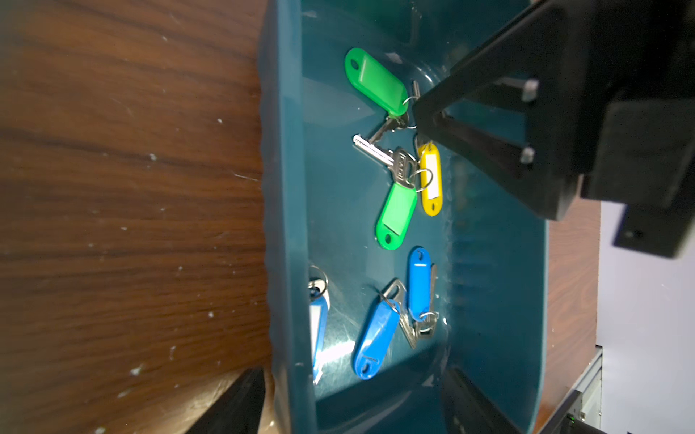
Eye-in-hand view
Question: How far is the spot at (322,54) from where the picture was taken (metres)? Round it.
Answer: 0.13 metres

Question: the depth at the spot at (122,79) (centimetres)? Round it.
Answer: 9 centimetres

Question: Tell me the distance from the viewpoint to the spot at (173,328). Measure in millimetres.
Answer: 98 millimetres

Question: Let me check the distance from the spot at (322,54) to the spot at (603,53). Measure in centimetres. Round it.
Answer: 11 centimetres

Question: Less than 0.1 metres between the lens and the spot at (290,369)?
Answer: yes

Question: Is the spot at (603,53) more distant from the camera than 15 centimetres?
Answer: no

